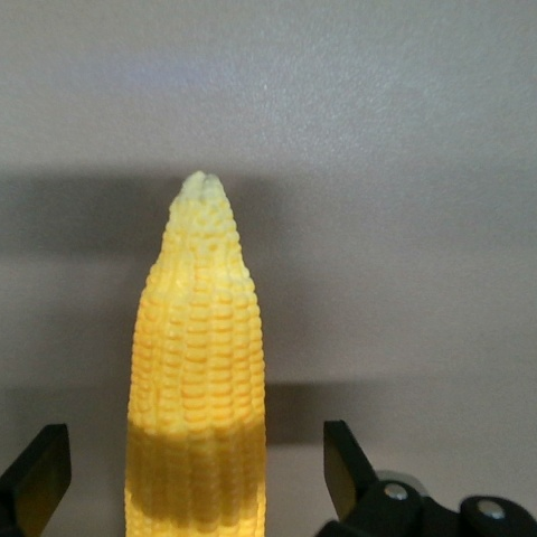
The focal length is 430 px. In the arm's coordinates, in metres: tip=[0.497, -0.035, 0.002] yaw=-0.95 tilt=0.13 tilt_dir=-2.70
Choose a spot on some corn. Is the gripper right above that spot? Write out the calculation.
Corn: at (195, 481)
Where the gripper would land: (198, 427)
Offset right in the picture ~ 0.003 m
Offset up in the picture ~ 0.008 m (measured parallel to the ground, though from here the point appears below the landing spot)
Picture right, in the arm's axes = (cos(yaw), sin(yaw)) = (cos(-0.95), sin(-0.95)) = (0.582, -0.813)
Picture up, in the arm's axes = (-sin(yaw), cos(yaw)) = (0.813, 0.582)
Move = offset right * picture right + offset up * picture up = 0.003 * (0.582, -0.813) + 0.008 * (0.813, 0.582) = (0.008, 0.002) m
Goal = tip + move = (0.497, -0.035) + (0.008, 0.002) = (0.505, -0.033) m
Distance to move = sqrt(0.008**2 + 0.002**2) = 0.008 m
Lined up (within 0.02 m)? 0.008 < 0.02, so yes
